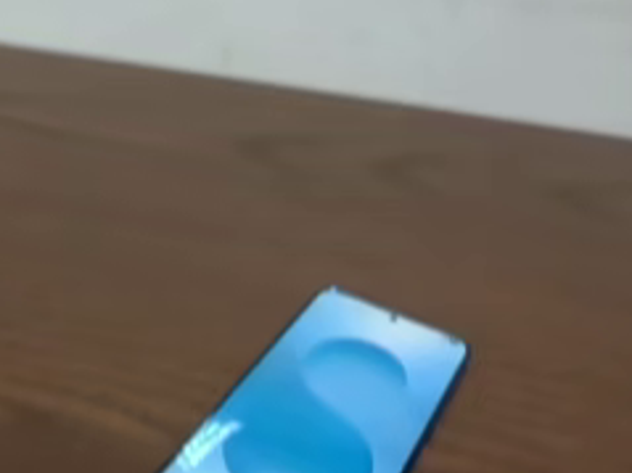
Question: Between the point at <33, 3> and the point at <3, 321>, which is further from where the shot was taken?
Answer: The point at <33, 3>.

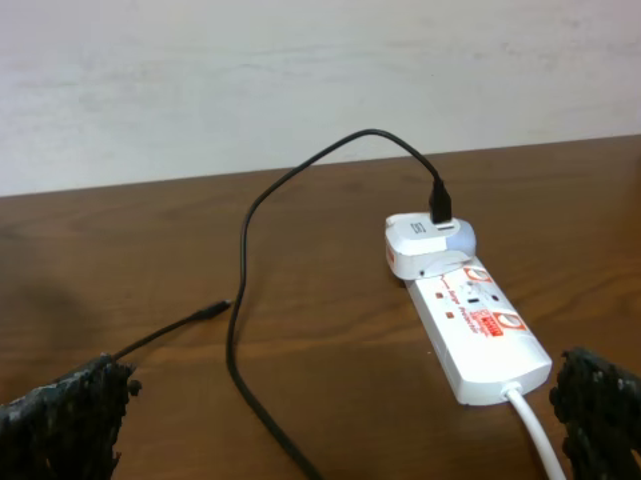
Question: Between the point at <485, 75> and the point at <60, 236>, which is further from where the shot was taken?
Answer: The point at <485, 75>.

